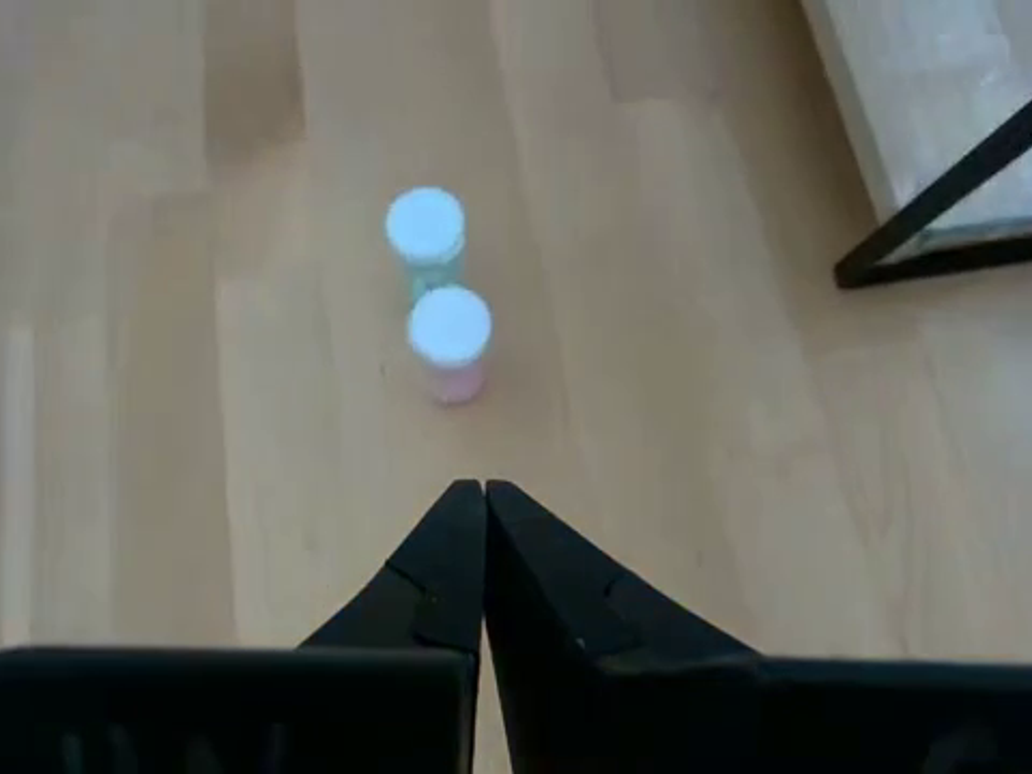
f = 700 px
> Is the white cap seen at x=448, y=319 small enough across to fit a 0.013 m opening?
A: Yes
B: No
B
